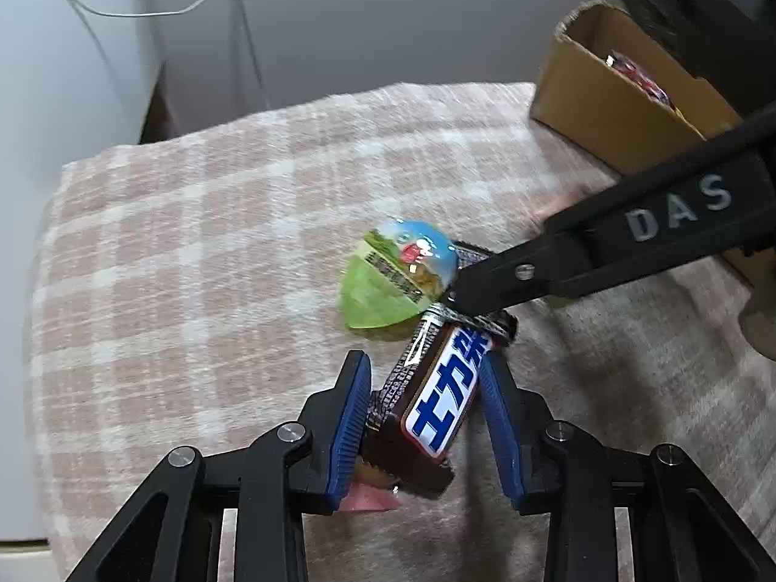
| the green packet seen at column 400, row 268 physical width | 49 millimeters |
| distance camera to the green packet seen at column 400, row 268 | 143 millimeters |
